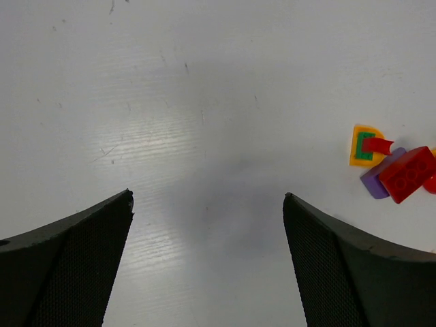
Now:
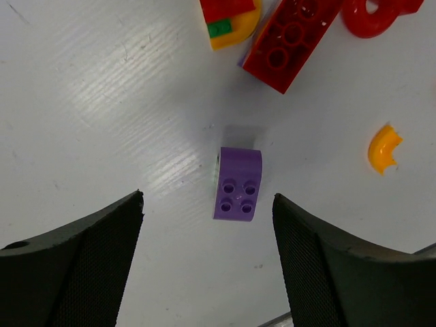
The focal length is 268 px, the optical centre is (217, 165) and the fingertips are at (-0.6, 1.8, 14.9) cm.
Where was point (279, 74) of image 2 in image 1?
[399, 192]
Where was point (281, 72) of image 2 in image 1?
[400, 192]
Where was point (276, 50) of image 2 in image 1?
[401, 179]
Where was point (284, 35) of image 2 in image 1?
[407, 174]
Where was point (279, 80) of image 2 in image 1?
[398, 195]
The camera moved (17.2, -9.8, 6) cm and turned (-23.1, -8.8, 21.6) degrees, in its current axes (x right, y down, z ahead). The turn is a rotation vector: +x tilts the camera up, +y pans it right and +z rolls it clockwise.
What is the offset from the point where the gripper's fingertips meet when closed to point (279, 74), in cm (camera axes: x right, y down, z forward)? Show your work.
Match in image 1: (399, 192)
Lens distortion: small
With the camera's turn undone = (399, 192) rotated by (23.1, 8.8, -21.6) degrees = (464, -19)
Parallax in x = 464 - 279 = 185 px
Pixels from centre = 464 - 217 = 247 px
Depth = (focal length · move right - pixels from centre · move ahead) / parallax = (268 · 17.2 - 247 · 6) / 185 = (4609.6 - 1482) / 185 = 3127.6 / 185 = 16.9 cm
Right of the camera = (x - centre x) · depth / focal length = (279 - 217) · 16.9 / 268 = 3.9 cm
Down from the camera = (y - centre y) · depth / focal length = (74 - 165) · 16.9 / 268 = -5.7 cm
From the fingertips = (right, down, depth) - fingertips = (3.9, -5.7, 16.9) - (-0.6, 1.8, 14.9) = (4.5, -7.5, 2.0) cm
If I closed now, would that point be between the fingertips? no
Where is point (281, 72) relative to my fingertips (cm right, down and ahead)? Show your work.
Match in image 1: (400, 192)
Lens distortion: small
With the camera's turn undone = (400, 192) rotated by (23.1, 8.8, -21.6) degrees = (466, -19)
Parallax in x = 466 - 281 = 185 px
Pixels from centre = 466 - 217 = 249 px
Depth = (focal length · move right - pixels from centre · move ahead) / parallax = (268 · 17.2 - 249 · 6) / 185 = (4609.6 - 1494) / 185 = 3115.6 / 185 = 16.8 cm
Right of the camera = (x - centre x) · depth / focal length = (281 - 217) · 16.8 / 268 = 4.0 cm
Down from the camera = (y - centre y) · depth / focal length = (72 - 165) · 16.8 / 268 = -5.8 cm
From the fingertips = (right, down, depth) - fingertips = (4.0, -5.8, 16.8) - (-0.6, 1.8, 14.9) = (4.6, -7.6, 1.9) cm
If I closed now, would that point be between the fingertips? no
